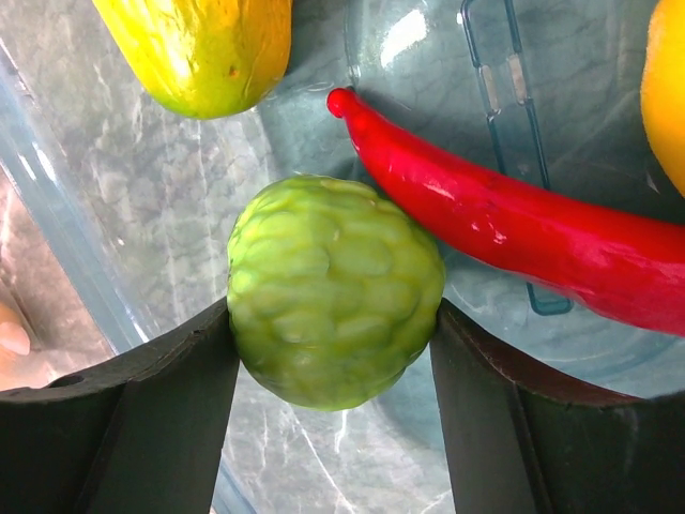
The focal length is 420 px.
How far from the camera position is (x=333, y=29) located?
0.475ft

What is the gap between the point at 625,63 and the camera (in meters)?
0.12

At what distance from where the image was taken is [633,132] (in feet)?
0.41

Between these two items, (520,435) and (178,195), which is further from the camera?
(178,195)

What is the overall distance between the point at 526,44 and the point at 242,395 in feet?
0.77

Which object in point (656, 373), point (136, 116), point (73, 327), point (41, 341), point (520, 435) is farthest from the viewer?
point (41, 341)

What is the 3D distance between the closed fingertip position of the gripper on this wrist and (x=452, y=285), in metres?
0.05

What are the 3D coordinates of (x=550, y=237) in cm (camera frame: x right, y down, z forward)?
(5.2, -0.5, 10.9)

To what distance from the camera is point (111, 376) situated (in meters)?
0.08

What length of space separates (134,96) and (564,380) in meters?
0.20

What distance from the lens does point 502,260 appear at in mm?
119

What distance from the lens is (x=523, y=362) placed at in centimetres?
8.8

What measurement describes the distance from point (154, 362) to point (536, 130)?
0.419 feet

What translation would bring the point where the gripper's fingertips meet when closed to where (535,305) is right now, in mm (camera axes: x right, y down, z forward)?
(76, 1, 11)

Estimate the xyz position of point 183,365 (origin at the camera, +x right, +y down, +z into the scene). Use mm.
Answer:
(-37, 25, 94)

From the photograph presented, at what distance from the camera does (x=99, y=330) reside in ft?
0.95

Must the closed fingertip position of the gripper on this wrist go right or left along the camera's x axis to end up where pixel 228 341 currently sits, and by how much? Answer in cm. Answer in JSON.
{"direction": "left", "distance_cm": 3.1}

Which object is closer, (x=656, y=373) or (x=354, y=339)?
(x=354, y=339)

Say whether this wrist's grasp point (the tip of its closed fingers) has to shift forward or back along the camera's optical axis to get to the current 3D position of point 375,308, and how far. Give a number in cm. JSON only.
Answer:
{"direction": "back", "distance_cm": 3.6}

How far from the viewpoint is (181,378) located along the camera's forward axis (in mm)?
92

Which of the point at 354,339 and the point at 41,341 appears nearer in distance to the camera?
the point at 354,339

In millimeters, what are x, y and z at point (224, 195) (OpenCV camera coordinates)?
(-59, -28, 195)

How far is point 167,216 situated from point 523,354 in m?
0.18

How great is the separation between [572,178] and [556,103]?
0.03m

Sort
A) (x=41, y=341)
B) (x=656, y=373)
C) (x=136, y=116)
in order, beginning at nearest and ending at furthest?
(x=656, y=373) < (x=136, y=116) < (x=41, y=341)

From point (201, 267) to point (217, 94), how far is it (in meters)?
0.12

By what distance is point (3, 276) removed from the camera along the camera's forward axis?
30.5 cm
